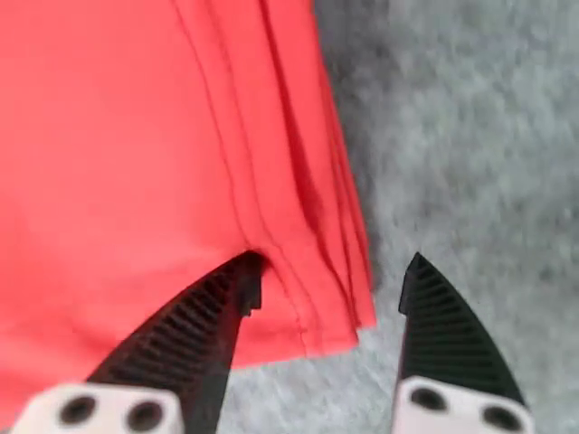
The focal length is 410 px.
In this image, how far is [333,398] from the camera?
165mm

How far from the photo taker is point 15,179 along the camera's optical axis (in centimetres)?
13.2

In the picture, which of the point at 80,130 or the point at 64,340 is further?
the point at 64,340

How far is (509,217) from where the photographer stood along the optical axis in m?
0.128

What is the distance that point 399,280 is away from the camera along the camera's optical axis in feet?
0.459

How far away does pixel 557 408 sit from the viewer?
0.160 meters

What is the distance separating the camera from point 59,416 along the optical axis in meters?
0.069

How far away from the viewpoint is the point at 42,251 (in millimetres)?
141

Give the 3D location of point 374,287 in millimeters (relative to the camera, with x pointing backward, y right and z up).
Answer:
(-142, 31, -26)

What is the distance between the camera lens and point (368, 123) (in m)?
0.118

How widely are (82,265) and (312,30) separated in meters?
0.108

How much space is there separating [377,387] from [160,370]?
105 millimetres

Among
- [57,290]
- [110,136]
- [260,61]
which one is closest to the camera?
[260,61]

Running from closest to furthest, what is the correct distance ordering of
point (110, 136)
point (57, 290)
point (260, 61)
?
point (260, 61)
point (110, 136)
point (57, 290)

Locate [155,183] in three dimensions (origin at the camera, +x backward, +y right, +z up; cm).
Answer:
(-13.0, -4.1, 0.9)

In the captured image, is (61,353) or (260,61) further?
(61,353)

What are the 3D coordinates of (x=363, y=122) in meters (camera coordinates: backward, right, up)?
(-0.118, 0.023, 0.026)

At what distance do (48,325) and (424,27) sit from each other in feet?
0.511

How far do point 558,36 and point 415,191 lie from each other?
5.4 cm

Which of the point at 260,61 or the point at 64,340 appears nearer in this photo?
the point at 260,61

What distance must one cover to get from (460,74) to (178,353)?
0.328 feet

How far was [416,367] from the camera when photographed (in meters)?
0.083

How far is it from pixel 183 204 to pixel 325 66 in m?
0.060
